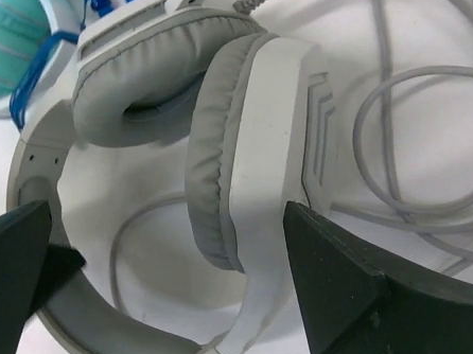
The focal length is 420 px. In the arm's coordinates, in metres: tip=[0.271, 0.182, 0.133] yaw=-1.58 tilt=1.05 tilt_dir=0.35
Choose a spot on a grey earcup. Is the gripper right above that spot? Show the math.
Grey earcup: at (212, 139)
Going straight down, the gripper lands at: (184, 212)
Offset right in the image ≈ 0.012 m
Offset up in the image ≈ 0.027 m
Image right, in the arm's axes = (cos(yaw), sin(yaw)) = (cos(-1.58), sin(-1.58)) = (-0.009, -1.000)
Image up, in the arm's axes = (-sin(yaw), cos(yaw)) = (1.000, -0.009)
Move = offset right * image right + offset up * image up = 0.012 * (-0.009, -1.000) + 0.027 * (1.000, -0.009) = (0.027, -0.012) m
Goal = tip + move = (0.271, 0.182) + (0.027, -0.012) = (0.298, 0.170) m
Length of the move = sqrt(0.027^2 + (-0.012)^2) = 0.030 m
Lined up (within 0.02 m)? 0.030 >= 0.02, so no
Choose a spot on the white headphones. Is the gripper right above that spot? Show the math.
White headphones: at (173, 57)
Going straight down, the gripper lands at: (184, 212)
Offset right in the image ≈ -0.015 m
Offset up in the image ≈ 0.067 m
Image right, in the arm's axes = (cos(yaw), sin(yaw)) = (cos(-1.58), sin(-1.58)) = (-0.009, -1.000)
Image up, in the arm's axes = (-sin(yaw), cos(yaw)) = (1.000, -0.009)
Move = offset right * image right + offset up * image up = -0.015 * (-0.009, -1.000) + 0.067 * (1.000, -0.009) = (0.067, 0.014) m
Goal = tip + move = (0.271, 0.182) + (0.067, 0.014) = (0.338, 0.196) m
Length of the move = sqrt(0.067^2 + 0.014^2) = 0.068 m
Lined up (within 0.02 m)? 0.068 >= 0.02, so no
